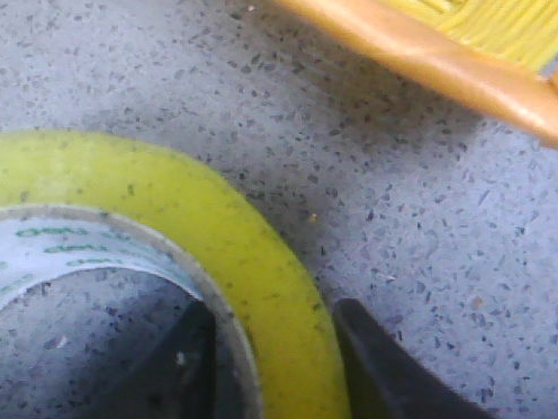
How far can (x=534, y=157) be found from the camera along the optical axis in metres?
0.16

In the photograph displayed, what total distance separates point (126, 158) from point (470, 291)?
97mm

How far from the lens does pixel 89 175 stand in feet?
0.31

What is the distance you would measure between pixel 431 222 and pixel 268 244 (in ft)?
0.24

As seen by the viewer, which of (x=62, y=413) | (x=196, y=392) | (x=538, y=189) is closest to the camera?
(x=196, y=392)

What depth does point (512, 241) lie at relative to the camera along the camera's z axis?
0.497 ft

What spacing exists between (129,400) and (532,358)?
0.11 m

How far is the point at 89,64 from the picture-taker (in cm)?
16.2

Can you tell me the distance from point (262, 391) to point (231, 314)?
1.3 centimetres

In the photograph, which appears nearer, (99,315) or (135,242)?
(135,242)

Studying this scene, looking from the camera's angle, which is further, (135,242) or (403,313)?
(403,313)

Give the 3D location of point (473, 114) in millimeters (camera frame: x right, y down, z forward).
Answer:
(56, -28, 162)

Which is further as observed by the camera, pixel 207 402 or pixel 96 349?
pixel 96 349

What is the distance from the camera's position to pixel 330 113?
160 millimetres

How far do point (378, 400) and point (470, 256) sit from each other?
0.09m

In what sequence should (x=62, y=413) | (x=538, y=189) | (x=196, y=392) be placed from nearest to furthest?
(x=196, y=392) → (x=62, y=413) → (x=538, y=189)

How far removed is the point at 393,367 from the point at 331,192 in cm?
7.5

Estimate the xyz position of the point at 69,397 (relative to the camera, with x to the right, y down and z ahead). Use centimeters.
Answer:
(-5.1, 4.6, 13.6)

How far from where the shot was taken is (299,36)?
0.17 meters

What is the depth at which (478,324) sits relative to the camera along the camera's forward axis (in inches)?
5.70

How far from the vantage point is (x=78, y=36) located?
0.540 ft

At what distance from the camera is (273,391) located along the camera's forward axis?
3.48 inches

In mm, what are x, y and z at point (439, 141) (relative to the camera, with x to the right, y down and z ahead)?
(46, -19, 159)
